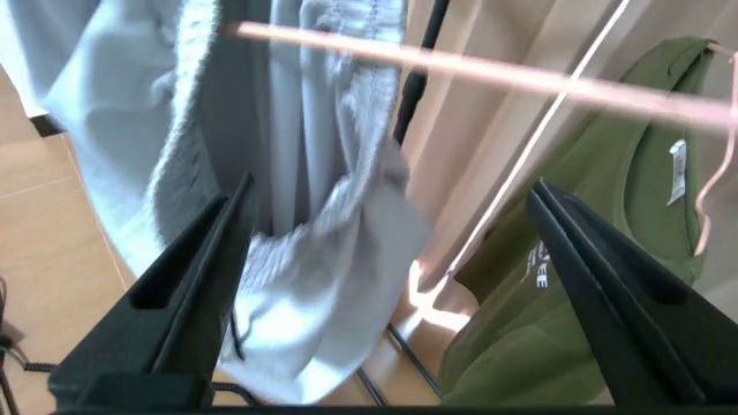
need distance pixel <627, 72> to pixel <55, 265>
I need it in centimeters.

148.8 cm

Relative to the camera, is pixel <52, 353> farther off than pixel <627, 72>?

Yes

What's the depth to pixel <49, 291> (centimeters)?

109.1 cm

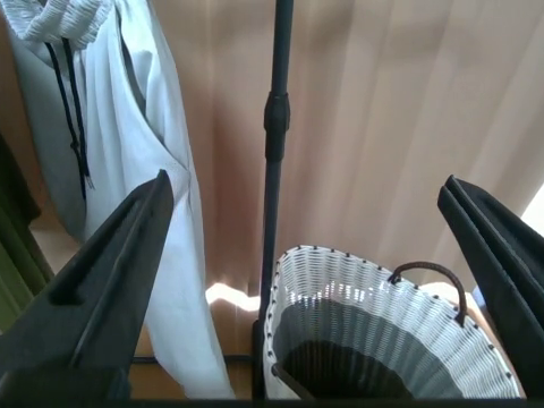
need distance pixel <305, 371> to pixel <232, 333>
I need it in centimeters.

24.2 cm

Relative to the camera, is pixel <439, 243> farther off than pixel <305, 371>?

Yes

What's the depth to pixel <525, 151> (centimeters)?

87.1 cm

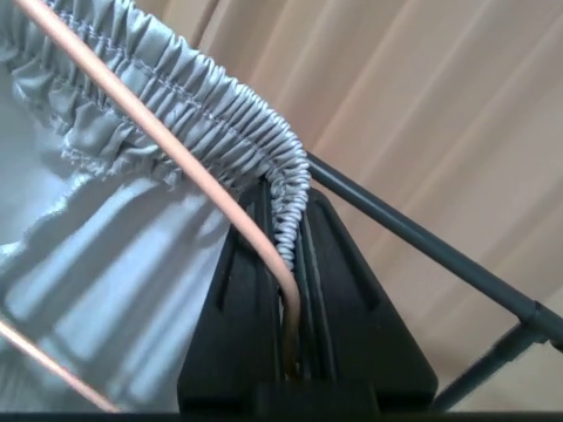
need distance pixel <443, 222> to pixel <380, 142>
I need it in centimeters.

16.0 cm

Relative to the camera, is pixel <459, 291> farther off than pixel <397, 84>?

Yes

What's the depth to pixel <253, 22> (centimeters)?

53.5 cm

